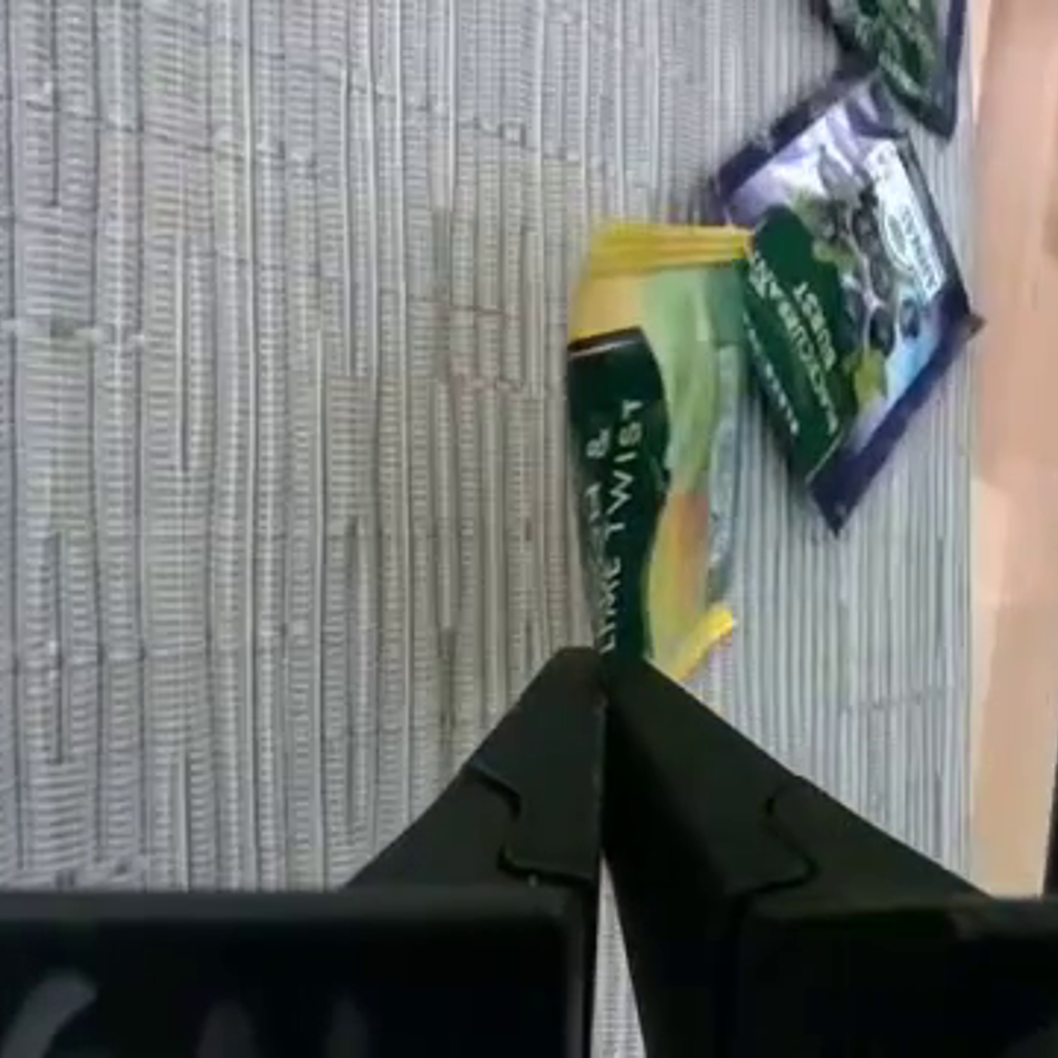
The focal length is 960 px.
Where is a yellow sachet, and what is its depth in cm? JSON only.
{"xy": [653, 351], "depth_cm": 13.5}
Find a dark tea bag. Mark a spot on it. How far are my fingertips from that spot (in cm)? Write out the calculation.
Where the fingertips would meet: pixel (617, 706), depth ≈ 11.0 cm
Dark tea bag: pixel (856, 304), depth ≈ 17.7 cm
Forward = object depth − fingertip depth = 17.7 − 11.0 = 6.7 cm
Right of the fingertips ≈ 5.1 cm
Down from the fingertips ≈ -6.3 cm
Distance = √(forward² + right² + down²) = √(6.7² + 5.1² + (-6.3)²) = 10.5 cm
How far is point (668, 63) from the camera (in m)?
0.15
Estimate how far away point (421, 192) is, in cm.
11.7
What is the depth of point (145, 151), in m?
0.10
